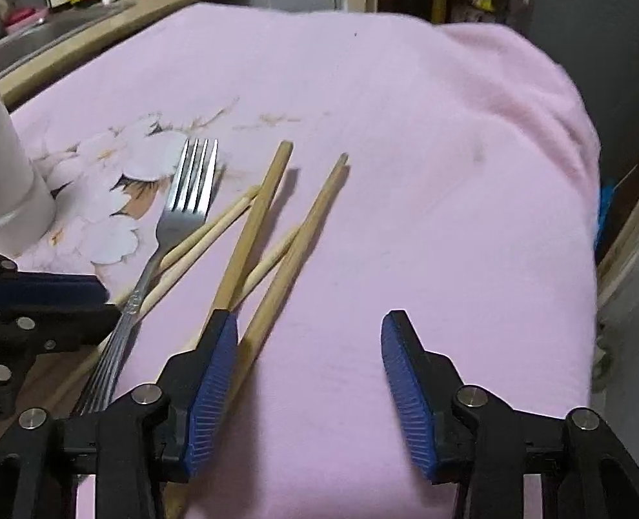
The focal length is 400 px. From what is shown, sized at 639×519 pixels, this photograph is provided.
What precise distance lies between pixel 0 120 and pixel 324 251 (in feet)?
0.591

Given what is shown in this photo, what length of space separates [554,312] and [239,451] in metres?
0.131

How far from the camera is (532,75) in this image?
25.1 cm

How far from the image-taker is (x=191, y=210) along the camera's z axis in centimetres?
19.6

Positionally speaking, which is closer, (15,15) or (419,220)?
(419,220)

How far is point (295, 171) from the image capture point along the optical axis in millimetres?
213

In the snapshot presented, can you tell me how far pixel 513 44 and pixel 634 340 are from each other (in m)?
0.871

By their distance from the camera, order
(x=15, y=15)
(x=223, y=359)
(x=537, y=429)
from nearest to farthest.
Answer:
(x=537, y=429) → (x=223, y=359) → (x=15, y=15)

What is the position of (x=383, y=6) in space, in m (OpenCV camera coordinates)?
(0.140, -0.520, 0.698)

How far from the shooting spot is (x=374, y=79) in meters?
0.274

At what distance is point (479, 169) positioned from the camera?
20.1 cm

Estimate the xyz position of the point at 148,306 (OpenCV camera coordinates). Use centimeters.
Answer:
(-7.3, 2.2, 15.9)

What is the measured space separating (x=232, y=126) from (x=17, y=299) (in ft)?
0.558

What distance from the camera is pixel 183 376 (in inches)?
3.37

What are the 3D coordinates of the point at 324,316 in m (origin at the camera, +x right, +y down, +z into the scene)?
(0.002, 0.022, 0.153)

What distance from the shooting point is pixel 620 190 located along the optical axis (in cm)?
82.2

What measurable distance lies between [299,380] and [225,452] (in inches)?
1.45

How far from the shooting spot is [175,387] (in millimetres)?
81

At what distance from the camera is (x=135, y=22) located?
0.472 meters

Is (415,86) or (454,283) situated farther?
(415,86)

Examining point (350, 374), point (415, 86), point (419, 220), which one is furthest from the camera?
point (415, 86)

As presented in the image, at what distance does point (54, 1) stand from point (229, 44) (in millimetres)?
698

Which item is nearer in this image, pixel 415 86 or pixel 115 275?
pixel 115 275
